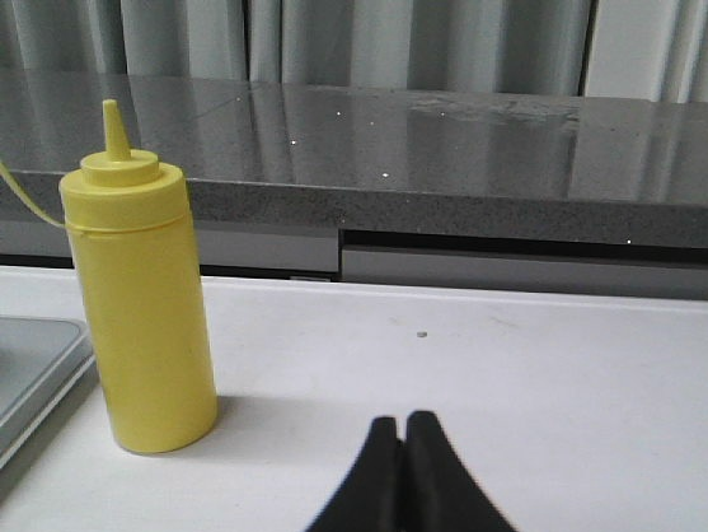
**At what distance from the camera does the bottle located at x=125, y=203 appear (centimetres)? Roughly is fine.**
30 cm

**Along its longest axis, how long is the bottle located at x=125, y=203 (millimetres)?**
193 mm

